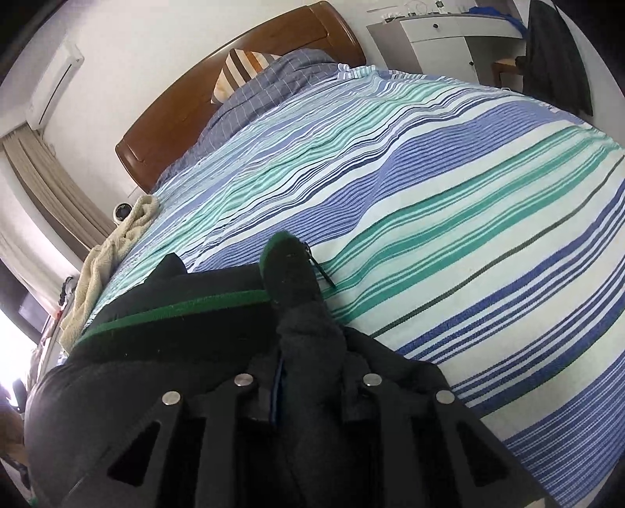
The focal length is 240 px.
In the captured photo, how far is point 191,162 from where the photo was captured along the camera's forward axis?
1164 mm

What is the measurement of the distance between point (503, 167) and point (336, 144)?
203 mm

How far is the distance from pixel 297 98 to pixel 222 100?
0.634 metres

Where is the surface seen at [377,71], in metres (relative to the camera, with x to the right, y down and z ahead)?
(0.227, -0.671, 0.594)

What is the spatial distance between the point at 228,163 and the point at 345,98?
1.159 feet

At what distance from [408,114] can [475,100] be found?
8.8 cm

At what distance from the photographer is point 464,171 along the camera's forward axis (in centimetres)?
12.9

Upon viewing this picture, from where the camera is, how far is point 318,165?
25.2 cm

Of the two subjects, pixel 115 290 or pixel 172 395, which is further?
pixel 115 290

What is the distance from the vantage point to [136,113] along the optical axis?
1.101m

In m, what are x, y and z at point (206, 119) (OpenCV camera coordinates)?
(-0.640, -0.925, 1.189)

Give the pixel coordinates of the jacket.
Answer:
(175, 332)

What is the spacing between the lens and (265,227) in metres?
0.237

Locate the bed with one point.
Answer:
(468, 195)

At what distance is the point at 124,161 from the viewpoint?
125.4 cm

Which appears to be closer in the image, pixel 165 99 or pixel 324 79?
pixel 324 79

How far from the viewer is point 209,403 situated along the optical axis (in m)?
0.067

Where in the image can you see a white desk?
(449,35)

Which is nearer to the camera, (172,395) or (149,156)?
(172,395)

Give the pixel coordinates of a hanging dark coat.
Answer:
(554,51)

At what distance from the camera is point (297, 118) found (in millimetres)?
551
